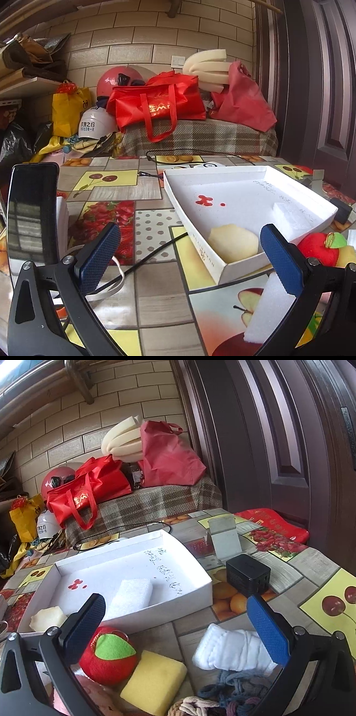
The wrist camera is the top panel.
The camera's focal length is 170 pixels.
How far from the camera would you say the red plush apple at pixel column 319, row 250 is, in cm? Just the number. 13.8
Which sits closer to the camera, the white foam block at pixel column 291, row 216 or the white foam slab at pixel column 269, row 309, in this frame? white foam slab
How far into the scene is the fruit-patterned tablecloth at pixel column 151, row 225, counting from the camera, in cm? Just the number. 25.3
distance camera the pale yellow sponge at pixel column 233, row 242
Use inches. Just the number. 7.2
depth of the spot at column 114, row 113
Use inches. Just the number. 26.5
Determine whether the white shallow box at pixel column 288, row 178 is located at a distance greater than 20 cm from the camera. Yep
